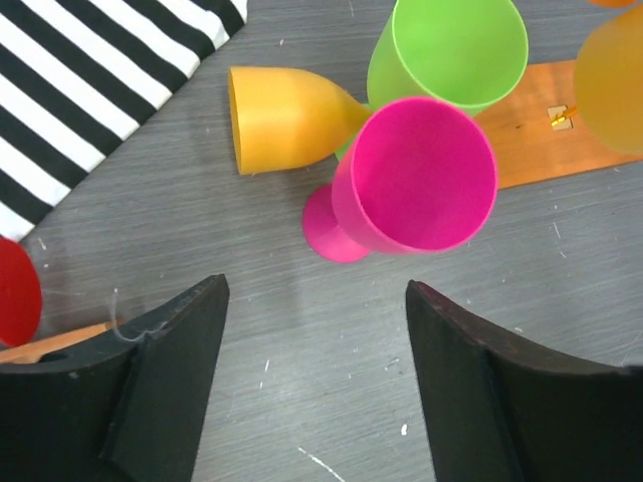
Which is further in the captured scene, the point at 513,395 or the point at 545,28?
the point at 545,28

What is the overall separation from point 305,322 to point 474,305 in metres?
0.166

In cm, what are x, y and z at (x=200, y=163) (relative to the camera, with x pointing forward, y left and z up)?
(34.1, 10.6, 6.9)

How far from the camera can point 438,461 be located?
11.0cm

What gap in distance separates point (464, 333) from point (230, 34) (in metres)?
0.355

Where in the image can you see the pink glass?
[417, 176]

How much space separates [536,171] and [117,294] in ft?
1.319

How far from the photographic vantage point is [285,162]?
0.310 metres

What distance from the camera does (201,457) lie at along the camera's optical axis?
315 mm

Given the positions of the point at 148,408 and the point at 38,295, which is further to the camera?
the point at 38,295

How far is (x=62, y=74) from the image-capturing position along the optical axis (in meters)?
0.318

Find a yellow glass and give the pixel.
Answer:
[286,117]

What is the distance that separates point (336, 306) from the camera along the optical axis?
352 mm

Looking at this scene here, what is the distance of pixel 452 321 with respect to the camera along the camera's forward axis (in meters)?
0.101

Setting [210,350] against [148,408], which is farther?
[210,350]

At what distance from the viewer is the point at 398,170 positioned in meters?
0.273

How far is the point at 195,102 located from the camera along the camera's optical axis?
0.346 metres

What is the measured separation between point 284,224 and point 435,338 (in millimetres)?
251

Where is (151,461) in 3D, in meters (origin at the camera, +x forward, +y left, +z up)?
(0.085, 0.037, -0.048)
